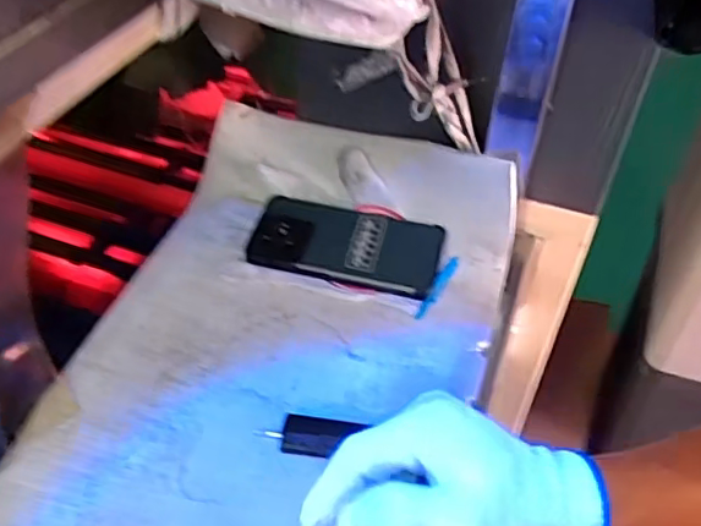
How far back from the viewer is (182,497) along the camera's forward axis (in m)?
0.480

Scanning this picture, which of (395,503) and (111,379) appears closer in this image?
(395,503)

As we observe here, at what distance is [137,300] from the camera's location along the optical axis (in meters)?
0.586

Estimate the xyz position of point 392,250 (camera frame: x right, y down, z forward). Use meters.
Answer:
(0.036, -0.011, 0.626)

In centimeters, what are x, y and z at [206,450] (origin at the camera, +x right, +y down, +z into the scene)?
(-10.1, 13.1, 50.7)

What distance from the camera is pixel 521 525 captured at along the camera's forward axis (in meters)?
0.364

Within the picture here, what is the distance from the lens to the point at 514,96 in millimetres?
844

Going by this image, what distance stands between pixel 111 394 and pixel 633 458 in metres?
0.355

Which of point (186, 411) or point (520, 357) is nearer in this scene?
point (186, 411)

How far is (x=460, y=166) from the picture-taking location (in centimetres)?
61.4

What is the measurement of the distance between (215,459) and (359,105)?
33.8 cm

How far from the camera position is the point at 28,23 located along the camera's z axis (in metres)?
0.409

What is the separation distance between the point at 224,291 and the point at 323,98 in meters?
0.211

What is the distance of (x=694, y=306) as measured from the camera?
0.813 meters

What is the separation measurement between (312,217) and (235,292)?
0.344 feet

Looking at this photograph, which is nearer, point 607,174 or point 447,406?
point 447,406

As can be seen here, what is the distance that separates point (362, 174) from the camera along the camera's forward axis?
0.666m

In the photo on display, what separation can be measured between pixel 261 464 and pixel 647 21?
42.6 centimetres

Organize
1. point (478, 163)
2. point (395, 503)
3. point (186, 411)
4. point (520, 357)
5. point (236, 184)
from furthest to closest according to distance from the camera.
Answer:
point (520, 357) > point (236, 184) > point (478, 163) > point (186, 411) > point (395, 503)

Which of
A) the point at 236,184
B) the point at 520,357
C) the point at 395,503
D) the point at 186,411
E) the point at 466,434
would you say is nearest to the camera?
the point at 395,503

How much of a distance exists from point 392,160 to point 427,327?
0.162 m

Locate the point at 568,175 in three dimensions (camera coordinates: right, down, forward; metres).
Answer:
(0.197, -0.079, 0.647)

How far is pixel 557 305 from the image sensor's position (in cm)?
74.4
